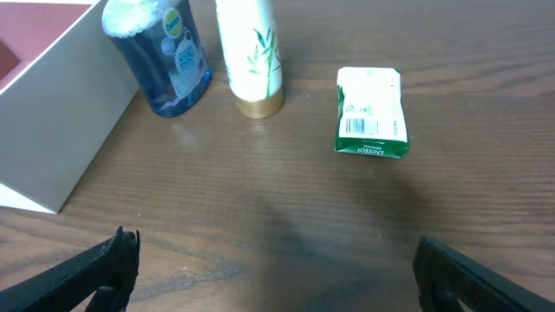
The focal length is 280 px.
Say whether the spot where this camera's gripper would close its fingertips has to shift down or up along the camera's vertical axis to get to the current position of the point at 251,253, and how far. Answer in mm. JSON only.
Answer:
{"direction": "down", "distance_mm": 35}

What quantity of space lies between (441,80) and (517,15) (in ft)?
0.545

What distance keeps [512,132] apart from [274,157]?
0.685 feet

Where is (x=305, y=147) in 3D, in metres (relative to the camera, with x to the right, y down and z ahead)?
(0.027, -0.006, 0.250)

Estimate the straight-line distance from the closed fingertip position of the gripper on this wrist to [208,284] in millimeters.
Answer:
118

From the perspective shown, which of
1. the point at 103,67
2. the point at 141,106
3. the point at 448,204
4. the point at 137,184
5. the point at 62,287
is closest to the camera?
the point at 62,287

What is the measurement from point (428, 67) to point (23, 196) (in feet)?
1.242

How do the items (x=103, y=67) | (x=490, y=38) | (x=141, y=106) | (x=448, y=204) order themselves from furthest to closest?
(x=490, y=38), (x=141, y=106), (x=103, y=67), (x=448, y=204)

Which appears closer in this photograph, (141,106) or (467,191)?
(467,191)

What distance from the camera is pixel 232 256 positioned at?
199 mm

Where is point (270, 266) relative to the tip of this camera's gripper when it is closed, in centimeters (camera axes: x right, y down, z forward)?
(-0.3, 4.2, 9.9)

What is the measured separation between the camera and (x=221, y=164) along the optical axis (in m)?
0.246

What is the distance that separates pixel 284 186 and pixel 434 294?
0.497 ft

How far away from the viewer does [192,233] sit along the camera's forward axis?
0.212 metres

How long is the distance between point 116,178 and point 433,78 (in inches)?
12.64

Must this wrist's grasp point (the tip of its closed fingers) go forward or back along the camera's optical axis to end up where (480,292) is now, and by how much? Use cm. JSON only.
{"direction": "back", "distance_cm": 2.9}

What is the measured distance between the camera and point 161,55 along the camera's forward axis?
23.6 centimetres

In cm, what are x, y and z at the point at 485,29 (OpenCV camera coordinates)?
(24.9, -14.9, 33.0)

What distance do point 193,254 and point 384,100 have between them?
7.71 inches

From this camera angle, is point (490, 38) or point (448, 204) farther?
point (490, 38)

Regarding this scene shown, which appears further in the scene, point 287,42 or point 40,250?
point 287,42

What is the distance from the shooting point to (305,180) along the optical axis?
0.757 feet

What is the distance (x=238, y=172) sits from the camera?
0.240 m

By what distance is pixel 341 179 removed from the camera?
0.750ft

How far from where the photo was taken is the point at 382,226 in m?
0.204

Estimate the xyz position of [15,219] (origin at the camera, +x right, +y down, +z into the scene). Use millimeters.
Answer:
(-214, 53, 229)

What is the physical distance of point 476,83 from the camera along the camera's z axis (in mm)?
280
